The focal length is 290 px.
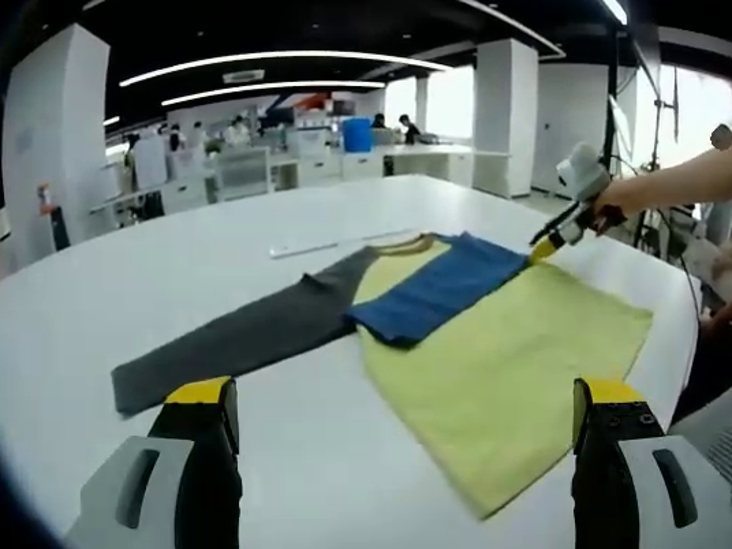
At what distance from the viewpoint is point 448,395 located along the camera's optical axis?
23.1cm

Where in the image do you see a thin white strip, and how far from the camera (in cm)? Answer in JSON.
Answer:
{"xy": [338, 242], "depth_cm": 55.6}

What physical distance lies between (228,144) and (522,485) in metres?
6.423

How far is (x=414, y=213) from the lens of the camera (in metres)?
0.709

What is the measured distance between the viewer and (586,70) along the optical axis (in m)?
2.884

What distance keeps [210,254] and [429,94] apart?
21.255 feet

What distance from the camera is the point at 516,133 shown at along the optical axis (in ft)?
12.166

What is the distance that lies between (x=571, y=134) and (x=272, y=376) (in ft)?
18.065

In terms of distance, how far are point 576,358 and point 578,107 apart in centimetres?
539.2

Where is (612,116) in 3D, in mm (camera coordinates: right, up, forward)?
(738, 483, 543)

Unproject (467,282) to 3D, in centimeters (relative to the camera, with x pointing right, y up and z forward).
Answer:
(14.3, -1.1, 39.3)

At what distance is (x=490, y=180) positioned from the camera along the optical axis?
13.440ft

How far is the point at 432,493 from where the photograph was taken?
0.505 feet

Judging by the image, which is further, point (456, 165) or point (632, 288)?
point (456, 165)

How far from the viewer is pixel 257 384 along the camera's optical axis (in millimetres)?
252

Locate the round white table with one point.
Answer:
(118,292)

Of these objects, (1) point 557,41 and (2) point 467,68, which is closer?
(1) point 557,41

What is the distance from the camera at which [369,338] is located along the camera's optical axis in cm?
30.3

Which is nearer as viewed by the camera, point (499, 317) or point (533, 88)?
point (499, 317)
